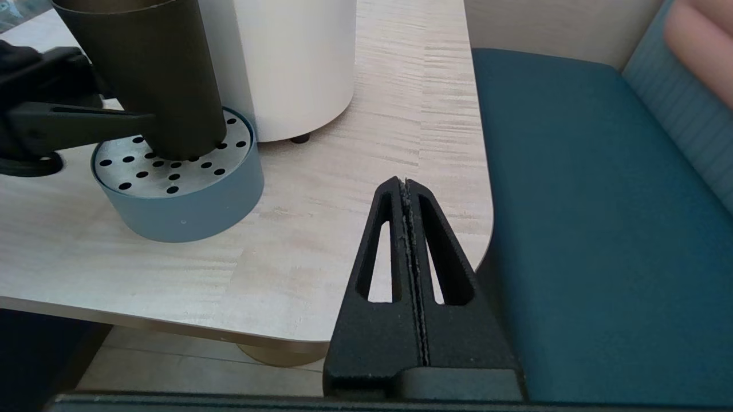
Query: Hey, which is nearer the camera, the perforated drip tray at 178,189 or the spot at 412,101? Use a full sentence.
Result: From the camera's viewpoint, the closer of the perforated drip tray at 178,189 and the spot at 412,101 is the perforated drip tray at 178,189.
Query: Check the photo: how much farther is the spot at 695,171 than the spot at 636,322? (in inches) A rough figure will do. Use a full sentence.
Result: The spot at 695,171 is farther from the camera than the spot at 636,322 by 9in.
Query: Verify: the spot at 540,332 has smaller depth from the camera than the spot at 218,161.
Result: No
